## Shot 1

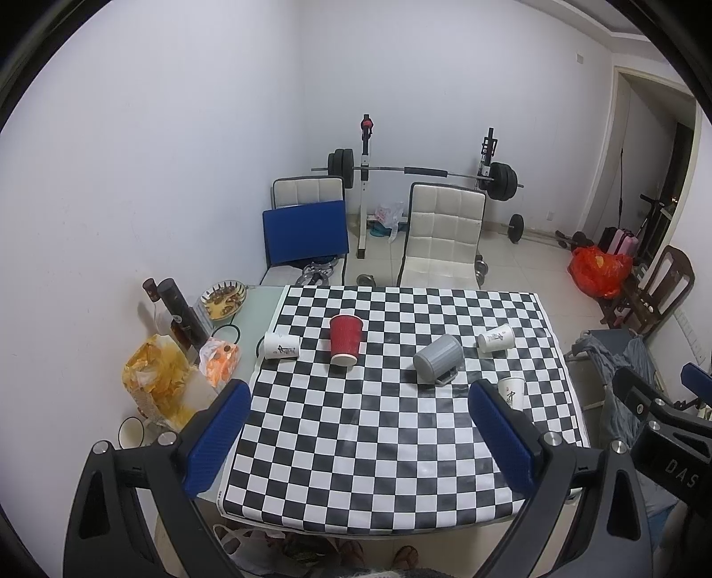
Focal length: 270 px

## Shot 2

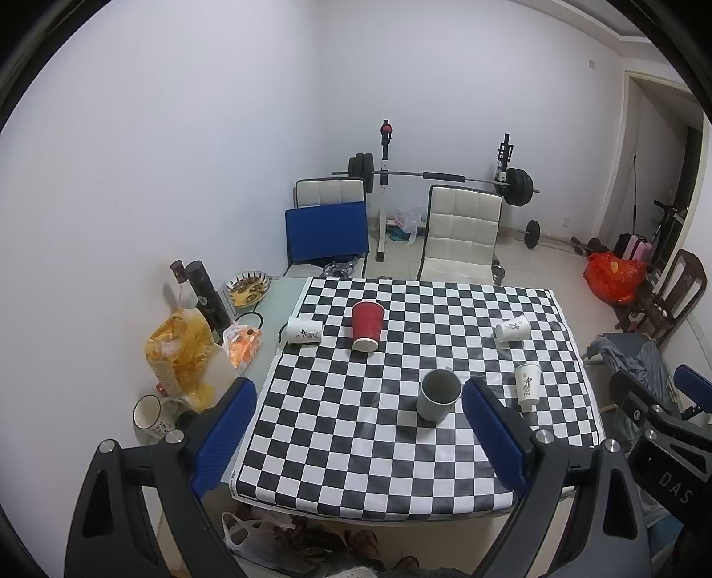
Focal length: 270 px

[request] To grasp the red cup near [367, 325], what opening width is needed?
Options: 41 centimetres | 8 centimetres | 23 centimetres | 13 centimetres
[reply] 8 centimetres
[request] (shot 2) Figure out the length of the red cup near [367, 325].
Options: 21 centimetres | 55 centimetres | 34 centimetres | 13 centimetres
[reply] 13 centimetres
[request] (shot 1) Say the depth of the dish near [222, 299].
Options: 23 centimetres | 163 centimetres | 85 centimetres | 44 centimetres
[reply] 85 centimetres
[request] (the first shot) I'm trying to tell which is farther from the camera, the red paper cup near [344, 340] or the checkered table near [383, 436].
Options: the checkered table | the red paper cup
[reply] the red paper cup
